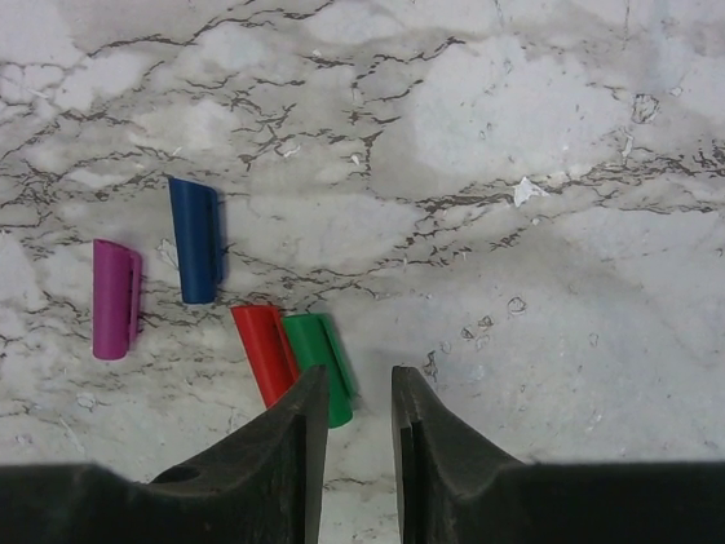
(1) Suppose the purple cap at (113, 299) and the red cap at (264, 355) switched positions. On which side of the purple cap at (113, 299) would the red cap at (264, 355) then be, right or left?
[a] left
[b] right
Solution: a
(2) When passing the red cap at (264, 355) over to the purple cap at (113, 299), does the object travel rightward in the photo?
[a] yes
[b] no
Solution: b
